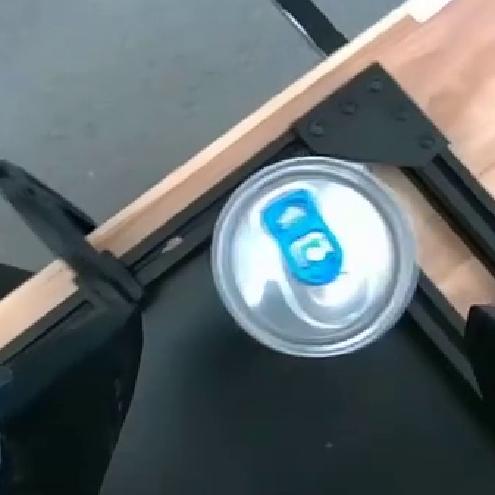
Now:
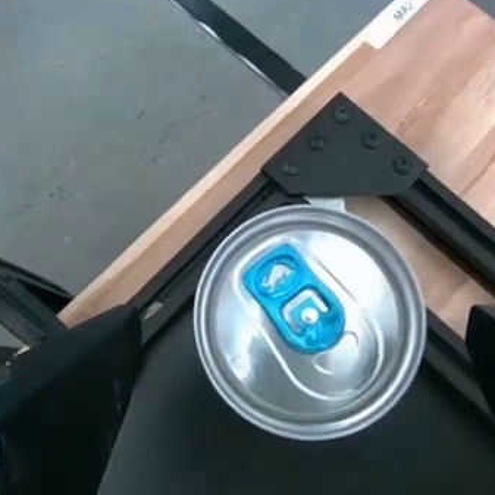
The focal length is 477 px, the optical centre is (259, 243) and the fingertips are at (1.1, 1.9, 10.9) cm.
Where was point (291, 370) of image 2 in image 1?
[295, 297]
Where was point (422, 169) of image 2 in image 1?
[443, 146]
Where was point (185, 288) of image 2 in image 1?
[204, 229]
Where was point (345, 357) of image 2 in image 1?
[341, 293]
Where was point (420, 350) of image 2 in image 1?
[405, 293]
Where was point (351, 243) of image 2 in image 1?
[362, 197]
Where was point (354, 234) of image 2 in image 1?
[365, 190]
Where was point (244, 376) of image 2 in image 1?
[251, 298]
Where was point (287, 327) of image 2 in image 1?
[294, 260]
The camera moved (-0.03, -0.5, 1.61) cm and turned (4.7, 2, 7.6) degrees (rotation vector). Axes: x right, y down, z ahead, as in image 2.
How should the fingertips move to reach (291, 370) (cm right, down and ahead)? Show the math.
In image 1: (295, 297)
Lens distortion: small
With the camera's turn undone = (295, 297) rotated by (-4.7, -2, -7.6) degrees = (288, 333)
Shift in y = 333 - 370 = -37 px
Pixels from centre = 333 - 243 = 90 px
Depth = (focal length * move down - pixels from centre * move ahead) / shift = (477 * (-0.5) - 90 * 1.61) / (-37) = (-238.5 - 144.9) / (-37) = -383.4 / (-37) = 10.4 cm
Right of the camera = (x - centre x) * depth / focal length = (291 - 259) * 10.4 / 477 = 0.7 cm
Down from the camera = (y - centre y) * depth / focal length = (370 - 243) * 10.4 / 477 = 2.8 cm
Offset = (right, down, depth) - fingertips = (0.7, 2.8, 10.4) - (1.1, 1.9, 10.9) = (-0.4, 0.9, -0.5) cm
Between the fingers? yes
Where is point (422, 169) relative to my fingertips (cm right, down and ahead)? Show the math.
In image 1: (443, 146)
Lens distortion: small, but the shift is too small to rely on once the turn is undone
Estimated depth ≈ 23.7 cm
Right of the camera = (x - centre x) * depth / focal length = (422 - 259) * 23.7 / 477 = 8.1 cm
Down from the camera = (y - centre y) * depth / focal length = (169 - 243) * 23.7 / 477 = -3.7 cm
Offset = (right, down, depth) - fingertips = (8.1, -3.7, 23.7) - (1.1, 1.9, 10.9) = (7.0, -5.6, 12.8) cm
Between the fingers? no
